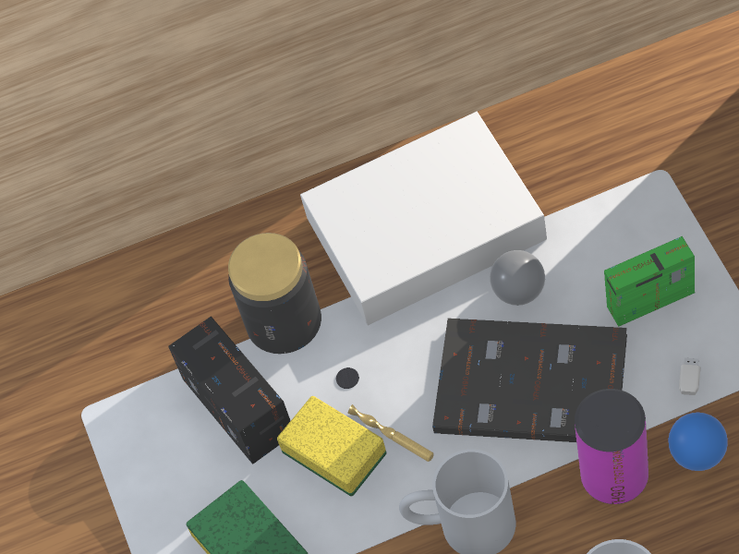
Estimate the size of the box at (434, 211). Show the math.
Physical size ≈ 21.6 cm
Opposite edges: (331, 261), (516, 172)
Size in pixels = √((516 − 331)² + (261 − 172)²) = 205 px
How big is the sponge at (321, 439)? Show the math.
Physical size ≈ 9.6 cm
Opposite edges: (292, 420), (372, 471)
Size in pixels = √((372 − 292)² + (471 − 420)²) = 95 px
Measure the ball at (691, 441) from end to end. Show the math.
Physical size ≈ 5.5 cm
Opposite edges: (669, 441), (727, 441)
Size in pixels = 727 − 669 = 58 px
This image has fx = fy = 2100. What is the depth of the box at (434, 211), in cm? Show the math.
Distance = focal length × physical size ÷ size in pixels = 2100 × 21.6 ÷ 205 = 221.3 cm
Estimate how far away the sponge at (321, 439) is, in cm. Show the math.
Distance = focal length × physical size ÷ size in pixels = 2100 × 9.6 ÷ 95 = 212.2 cm
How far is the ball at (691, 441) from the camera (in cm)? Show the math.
Distance = focal length × physical size ÷ size in pixels = 2100 × 5.5 ÷ 58 = 199.1 cm
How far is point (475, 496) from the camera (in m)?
2.06
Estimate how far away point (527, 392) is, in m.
2.10
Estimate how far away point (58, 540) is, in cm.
210.6
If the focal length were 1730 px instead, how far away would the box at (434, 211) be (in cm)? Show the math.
Distance = focal length × physical size ÷ size in pixels = 1730 × 21.6 ÷ 205 = 182.3 cm
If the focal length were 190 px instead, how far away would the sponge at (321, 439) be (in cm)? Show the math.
Distance = focal length × physical size ÷ size in pixels = 190 × 9.6 ÷ 95 = 19.2 cm
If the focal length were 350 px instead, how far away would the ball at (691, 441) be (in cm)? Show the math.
Distance = focal length × physical size ÷ size in pixels = 350 × 5.5 ÷ 58 = 33.2 cm
